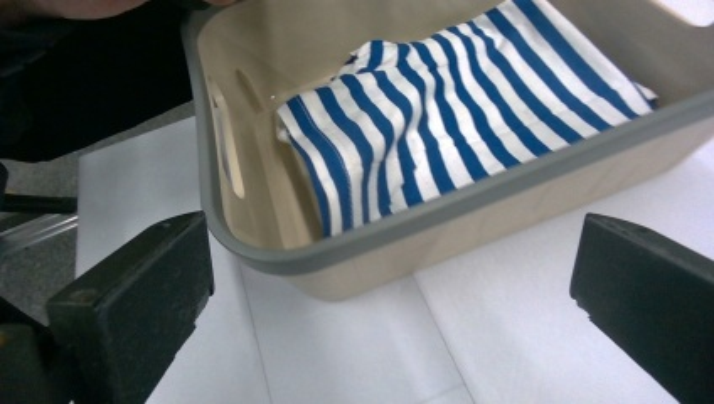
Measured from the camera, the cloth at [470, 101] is 9.2 in away.
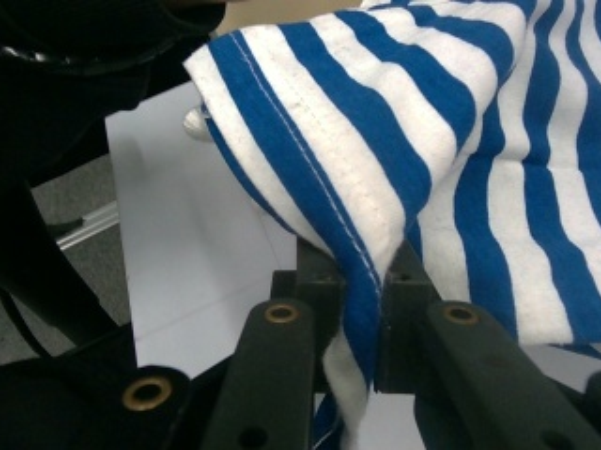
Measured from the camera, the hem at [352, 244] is 3.2 in away.
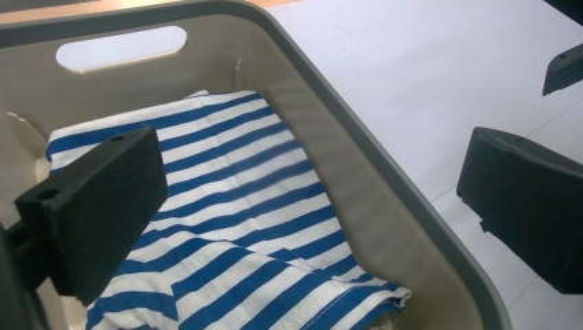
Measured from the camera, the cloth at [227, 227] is 7.5 in away.
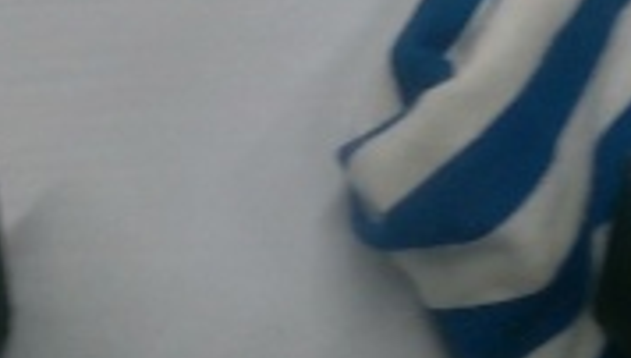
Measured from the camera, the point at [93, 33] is 4.6 in away.
